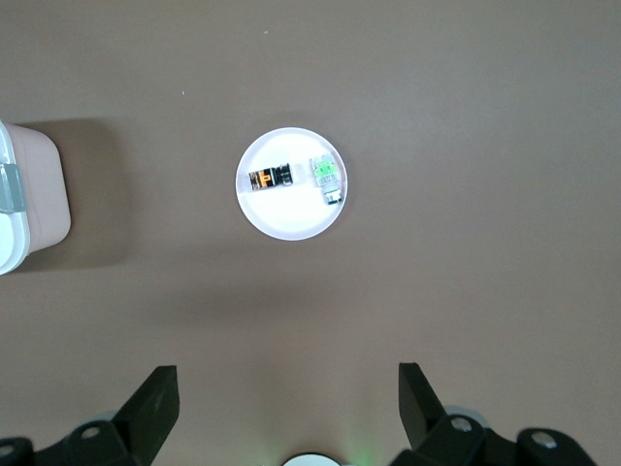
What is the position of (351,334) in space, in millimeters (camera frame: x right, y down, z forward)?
(69, 177, 666)

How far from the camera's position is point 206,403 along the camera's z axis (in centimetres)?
69.6

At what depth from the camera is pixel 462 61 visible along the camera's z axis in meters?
0.594

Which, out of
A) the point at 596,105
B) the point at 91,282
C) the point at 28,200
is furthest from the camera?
the point at 91,282

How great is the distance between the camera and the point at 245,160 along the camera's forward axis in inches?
24.28

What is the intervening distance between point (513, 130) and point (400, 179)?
0.649ft

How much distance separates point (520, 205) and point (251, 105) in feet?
1.562

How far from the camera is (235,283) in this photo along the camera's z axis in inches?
26.02

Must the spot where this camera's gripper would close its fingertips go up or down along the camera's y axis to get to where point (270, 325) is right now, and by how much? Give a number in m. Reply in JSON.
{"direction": "down", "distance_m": 0.103}

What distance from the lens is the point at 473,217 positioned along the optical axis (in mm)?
629

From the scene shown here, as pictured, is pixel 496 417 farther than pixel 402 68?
Yes

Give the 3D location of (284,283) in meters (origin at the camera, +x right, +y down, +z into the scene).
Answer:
(-0.049, 0.086, 0.657)

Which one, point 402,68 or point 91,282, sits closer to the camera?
point 402,68

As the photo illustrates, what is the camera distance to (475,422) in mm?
105

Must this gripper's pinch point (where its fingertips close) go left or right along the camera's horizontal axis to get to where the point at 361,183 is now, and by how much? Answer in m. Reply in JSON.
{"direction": "right", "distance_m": 0.092}

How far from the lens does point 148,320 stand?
67.6 centimetres

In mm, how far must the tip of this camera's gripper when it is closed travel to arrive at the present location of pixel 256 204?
491

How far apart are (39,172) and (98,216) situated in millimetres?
115

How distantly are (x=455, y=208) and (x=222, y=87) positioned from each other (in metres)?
0.434

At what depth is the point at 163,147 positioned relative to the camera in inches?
24.88

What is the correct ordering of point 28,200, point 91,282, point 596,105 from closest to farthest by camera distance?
point 28,200
point 596,105
point 91,282

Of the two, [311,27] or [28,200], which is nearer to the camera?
[28,200]

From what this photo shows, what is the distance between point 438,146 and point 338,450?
22.84 inches

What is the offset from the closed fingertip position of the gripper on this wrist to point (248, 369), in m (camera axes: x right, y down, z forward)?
(-0.105, 0.186, 0.519)

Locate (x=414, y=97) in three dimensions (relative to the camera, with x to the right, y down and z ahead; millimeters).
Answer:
(165, -221, 604)

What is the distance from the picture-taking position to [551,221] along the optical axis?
24.58 inches

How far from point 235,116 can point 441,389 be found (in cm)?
60.1
